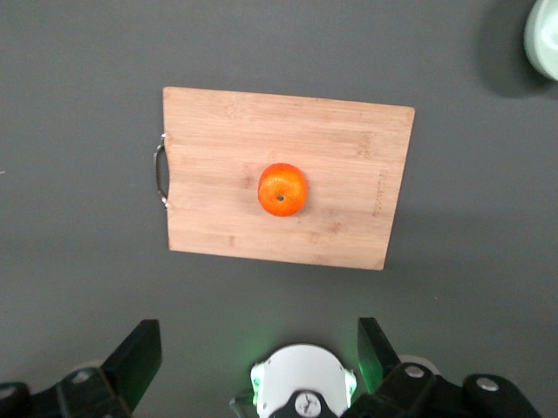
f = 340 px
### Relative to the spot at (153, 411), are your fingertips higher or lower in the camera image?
In the camera image, the fingertips appear higher than the spot at (153, 411).

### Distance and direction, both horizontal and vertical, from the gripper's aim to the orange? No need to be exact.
Roughly 10 mm to the right and 71 mm up.

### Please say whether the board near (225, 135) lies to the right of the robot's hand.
No

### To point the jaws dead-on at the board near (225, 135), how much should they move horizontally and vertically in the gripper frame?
The sideways and vertical offset from the gripper's axis to the board near (225, 135) is 66 mm to the left and 141 mm up.

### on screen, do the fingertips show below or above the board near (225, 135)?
The fingertips appear below the board near (225, 135) in the picture.

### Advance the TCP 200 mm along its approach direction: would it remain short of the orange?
Yes

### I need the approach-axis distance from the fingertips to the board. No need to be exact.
307 mm.

